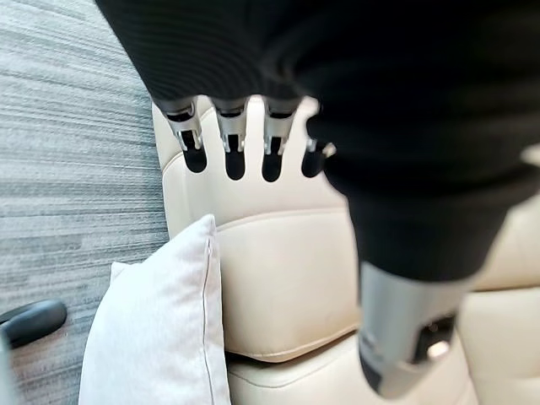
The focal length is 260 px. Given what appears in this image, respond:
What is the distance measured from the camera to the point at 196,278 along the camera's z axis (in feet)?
1.110

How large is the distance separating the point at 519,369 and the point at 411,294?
84.7cm

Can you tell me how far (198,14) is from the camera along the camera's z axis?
5.5 centimetres

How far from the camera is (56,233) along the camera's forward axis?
51.6 centimetres

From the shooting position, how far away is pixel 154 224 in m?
0.622

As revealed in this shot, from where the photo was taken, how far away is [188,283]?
0.336m

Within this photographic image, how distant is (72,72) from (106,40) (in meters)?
0.141

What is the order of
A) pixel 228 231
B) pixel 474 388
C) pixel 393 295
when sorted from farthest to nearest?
1. pixel 474 388
2. pixel 228 231
3. pixel 393 295

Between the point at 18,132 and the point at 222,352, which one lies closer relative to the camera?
the point at 222,352

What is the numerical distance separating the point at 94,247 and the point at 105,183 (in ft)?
0.464

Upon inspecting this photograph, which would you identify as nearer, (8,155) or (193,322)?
(193,322)

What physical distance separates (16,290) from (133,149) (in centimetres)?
35.7

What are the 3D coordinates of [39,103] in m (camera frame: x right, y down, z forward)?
(-0.496, -0.240, 0.548)

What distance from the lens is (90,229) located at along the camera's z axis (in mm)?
549

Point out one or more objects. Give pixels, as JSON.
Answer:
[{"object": "white cushion", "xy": [161, 330]}]

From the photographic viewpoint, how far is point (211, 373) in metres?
0.300

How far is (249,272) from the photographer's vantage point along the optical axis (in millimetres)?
357

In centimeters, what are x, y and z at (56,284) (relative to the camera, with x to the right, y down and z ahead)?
(-41.6, 12.7, 50.1)
